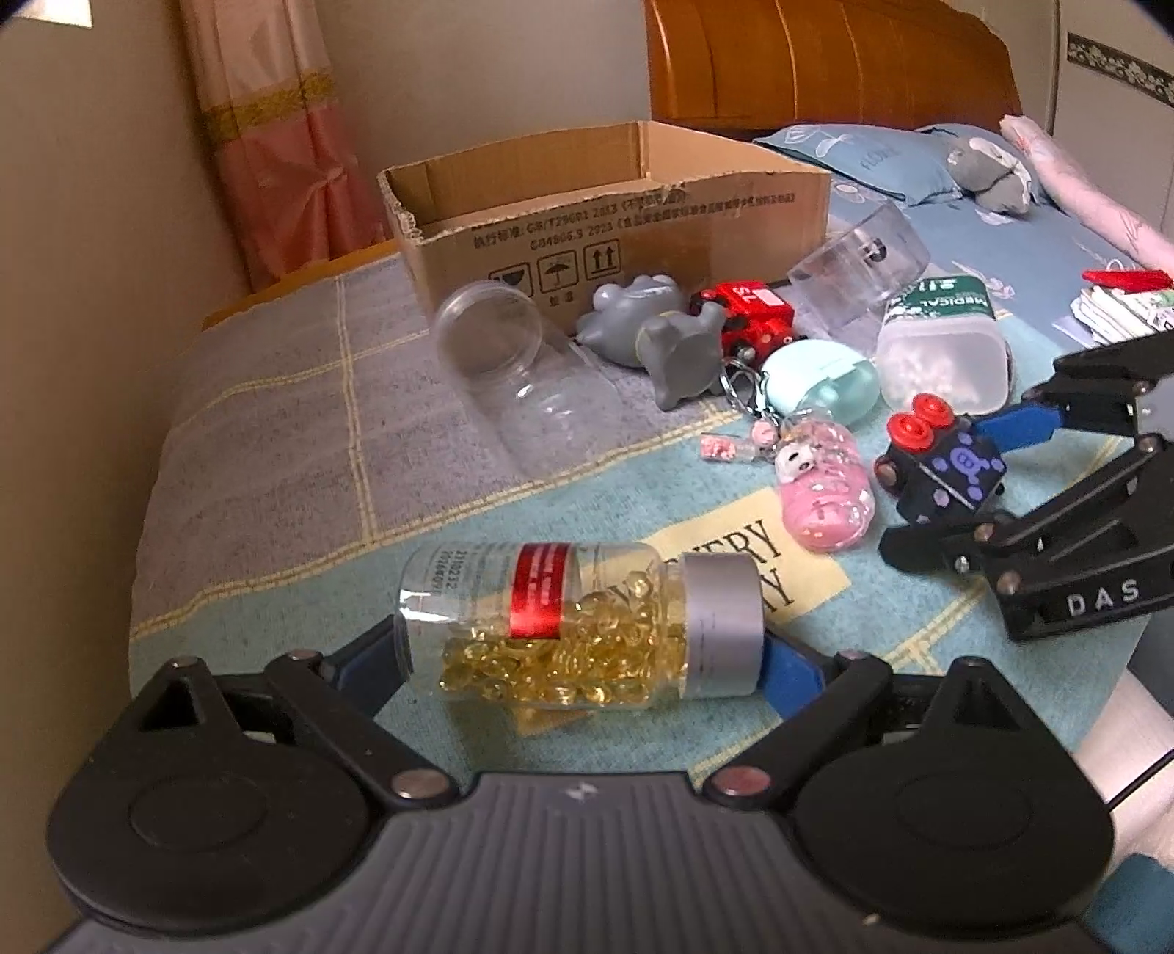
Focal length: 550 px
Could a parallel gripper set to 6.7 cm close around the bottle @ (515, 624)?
yes

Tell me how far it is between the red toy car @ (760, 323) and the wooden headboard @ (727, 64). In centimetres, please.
about 113.1 cm

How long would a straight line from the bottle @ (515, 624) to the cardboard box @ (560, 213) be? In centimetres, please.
about 19.0 cm

